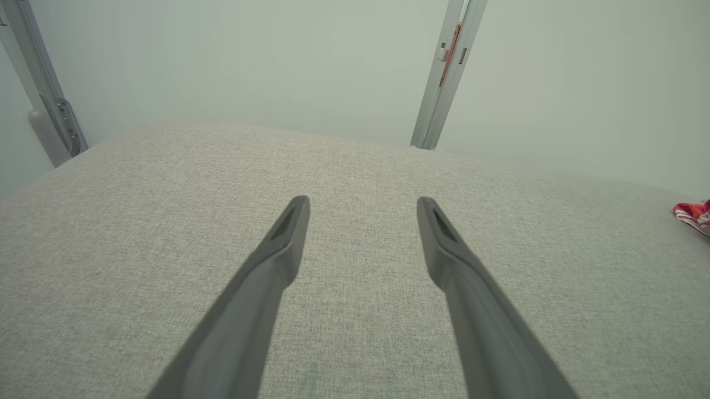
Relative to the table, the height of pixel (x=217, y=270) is 0 cm.
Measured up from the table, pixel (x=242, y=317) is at 12 cm.
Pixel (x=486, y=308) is 13 cm above the table.
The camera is 19 cm above the table.
